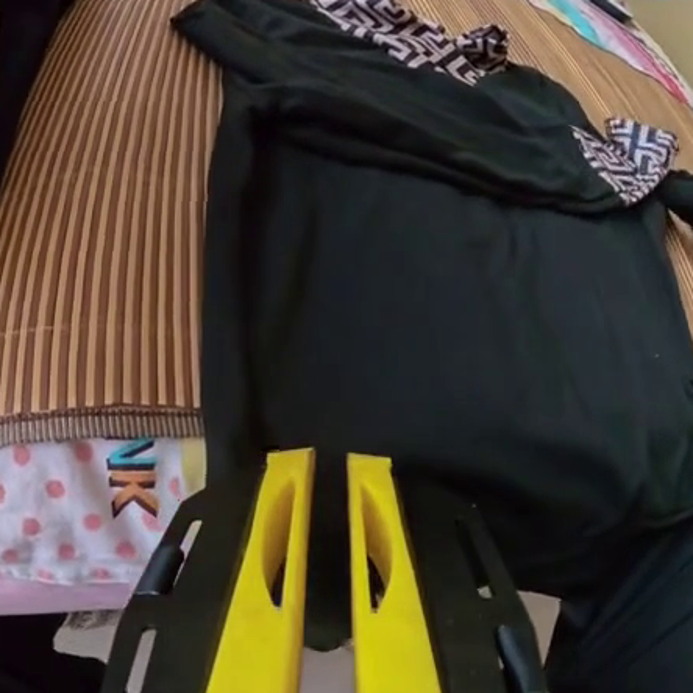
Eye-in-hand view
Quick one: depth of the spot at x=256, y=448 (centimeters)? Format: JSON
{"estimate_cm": 21.5}

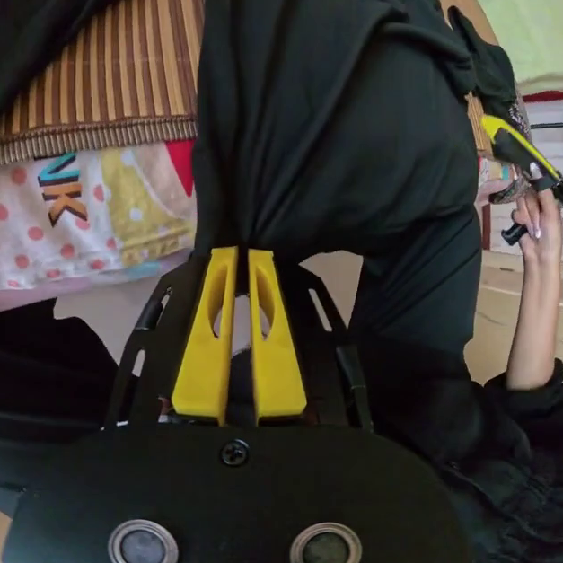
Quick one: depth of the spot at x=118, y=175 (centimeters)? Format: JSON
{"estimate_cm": 12.3}

